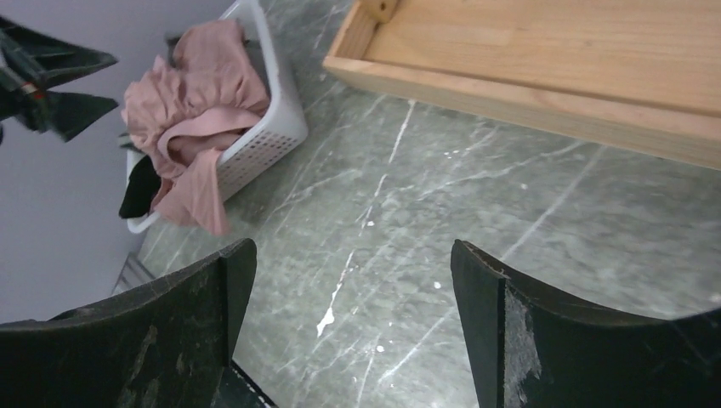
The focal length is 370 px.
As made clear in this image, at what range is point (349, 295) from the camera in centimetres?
43.8

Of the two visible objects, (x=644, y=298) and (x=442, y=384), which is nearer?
(x=644, y=298)

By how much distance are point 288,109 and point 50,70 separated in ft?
0.805

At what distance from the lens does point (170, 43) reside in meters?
0.577

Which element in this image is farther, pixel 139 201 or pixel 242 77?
pixel 139 201

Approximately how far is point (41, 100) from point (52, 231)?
0.388 m

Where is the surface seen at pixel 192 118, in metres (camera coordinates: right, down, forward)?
(-0.231, -0.111, 0.486)

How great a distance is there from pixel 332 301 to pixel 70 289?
58.7 cm

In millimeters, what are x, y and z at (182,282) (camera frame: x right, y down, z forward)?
(-48, 21, 95)

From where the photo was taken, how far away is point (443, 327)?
36.7 cm

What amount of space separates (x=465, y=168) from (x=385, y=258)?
0.441ft

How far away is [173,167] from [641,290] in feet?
1.813

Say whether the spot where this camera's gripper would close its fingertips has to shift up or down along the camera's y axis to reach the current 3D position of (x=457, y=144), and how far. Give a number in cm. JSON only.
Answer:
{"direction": "up", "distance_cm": 8.2}

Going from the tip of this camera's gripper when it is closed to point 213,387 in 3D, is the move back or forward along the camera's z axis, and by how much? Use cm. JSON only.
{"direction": "back", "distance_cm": 4.0}

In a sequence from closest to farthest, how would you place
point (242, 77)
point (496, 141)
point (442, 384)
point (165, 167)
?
point (442, 384) → point (496, 141) → point (242, 77) → point (165, 167)

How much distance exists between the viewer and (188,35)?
56.4cm

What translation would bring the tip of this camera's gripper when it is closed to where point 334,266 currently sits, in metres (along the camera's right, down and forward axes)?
(-0.035, 0.062, 0.312)

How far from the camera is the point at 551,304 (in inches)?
3.08

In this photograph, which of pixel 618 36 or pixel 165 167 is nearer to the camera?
pixel 618 36

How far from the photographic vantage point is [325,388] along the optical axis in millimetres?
424

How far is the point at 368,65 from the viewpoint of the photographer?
0.444m

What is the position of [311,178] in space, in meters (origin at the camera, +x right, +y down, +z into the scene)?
(-0.079, -0.033, 0.523)

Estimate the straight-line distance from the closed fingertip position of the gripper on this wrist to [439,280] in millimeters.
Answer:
254

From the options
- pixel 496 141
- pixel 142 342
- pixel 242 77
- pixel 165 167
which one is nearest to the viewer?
pixel 142 342

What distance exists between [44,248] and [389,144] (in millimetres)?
654

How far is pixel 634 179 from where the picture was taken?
0.309 meters

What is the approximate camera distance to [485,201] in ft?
1.233
